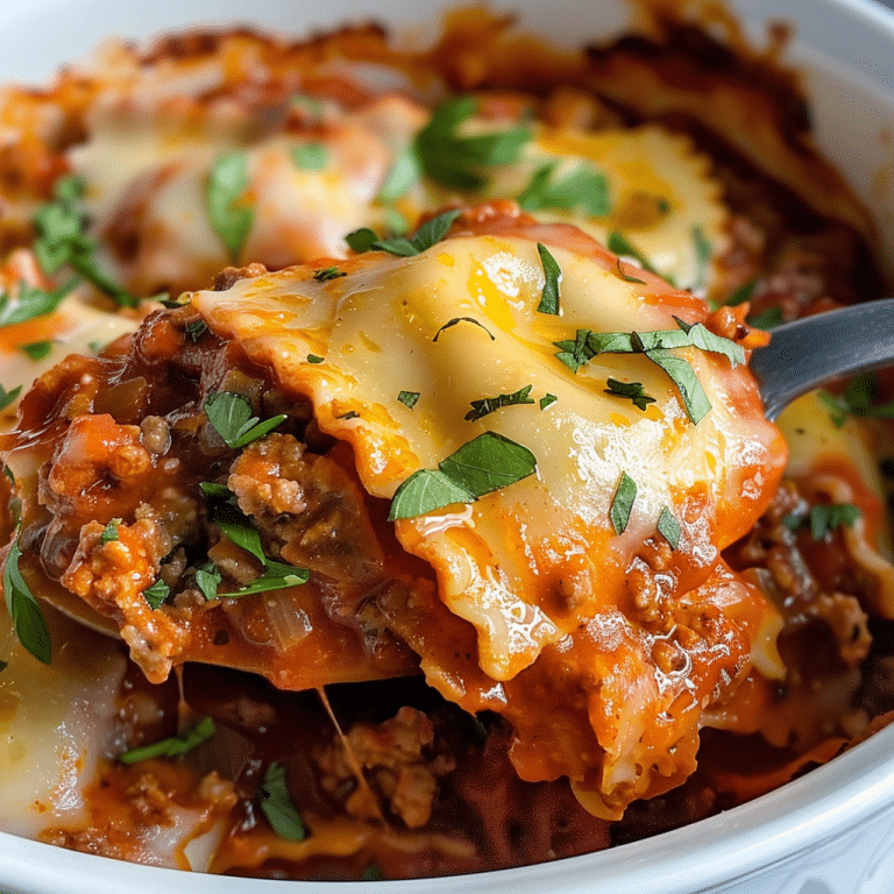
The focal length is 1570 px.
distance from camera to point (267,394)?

Point (267,394) sits about 184 millimeters away.

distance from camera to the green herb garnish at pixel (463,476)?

The green herb garnish at pixel (463,476) sits about 176 millimeters away.

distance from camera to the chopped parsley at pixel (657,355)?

The chopped parsley at pixel (657,355) sits about 187 millimeters away.

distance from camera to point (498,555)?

Point (498,555) sits about 175 millimeters away.

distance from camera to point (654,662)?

Point (654,662) sits about 184 millimeters away.

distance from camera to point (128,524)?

Point (128,524) sits about 184 millimeters away.

